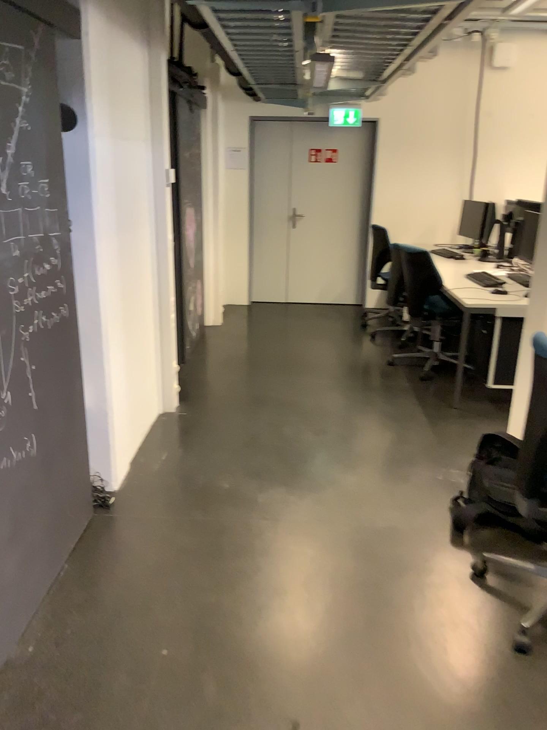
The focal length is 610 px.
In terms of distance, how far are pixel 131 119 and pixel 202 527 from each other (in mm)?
2022

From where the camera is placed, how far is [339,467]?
3.28 metres

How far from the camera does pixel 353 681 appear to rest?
1.93 meters

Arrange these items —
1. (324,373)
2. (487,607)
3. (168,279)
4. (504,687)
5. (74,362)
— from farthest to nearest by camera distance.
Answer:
(324,373) → (168,279) → (74,362) → (487,607) → (504,687)

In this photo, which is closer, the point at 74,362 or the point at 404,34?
the point at 74,362

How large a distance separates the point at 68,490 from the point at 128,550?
1.20 feet

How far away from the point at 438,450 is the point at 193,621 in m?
1.87

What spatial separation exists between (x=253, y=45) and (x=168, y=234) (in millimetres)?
1186

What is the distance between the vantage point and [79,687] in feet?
6.18

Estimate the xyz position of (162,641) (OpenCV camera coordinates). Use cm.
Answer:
(-37, 97, 207)

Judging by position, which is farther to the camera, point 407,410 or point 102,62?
point 407,410

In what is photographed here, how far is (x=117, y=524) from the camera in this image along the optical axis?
2.73 m

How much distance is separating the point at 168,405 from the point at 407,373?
1893mm

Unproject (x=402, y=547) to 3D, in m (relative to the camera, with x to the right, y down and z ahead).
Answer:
(0.56, 0.82, 2.61)

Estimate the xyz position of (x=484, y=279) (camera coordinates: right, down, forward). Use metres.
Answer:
(1.61, -0.59, 4.62)

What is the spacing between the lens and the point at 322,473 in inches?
127

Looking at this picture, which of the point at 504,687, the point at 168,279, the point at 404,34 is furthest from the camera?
the point at 168,279

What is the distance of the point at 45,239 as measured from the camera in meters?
2.12

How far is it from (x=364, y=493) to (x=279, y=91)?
319cm

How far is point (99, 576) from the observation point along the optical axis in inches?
94.1

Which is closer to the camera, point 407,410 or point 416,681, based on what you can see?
point 416,681

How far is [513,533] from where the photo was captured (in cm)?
269

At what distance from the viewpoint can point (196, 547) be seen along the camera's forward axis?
2584 mm
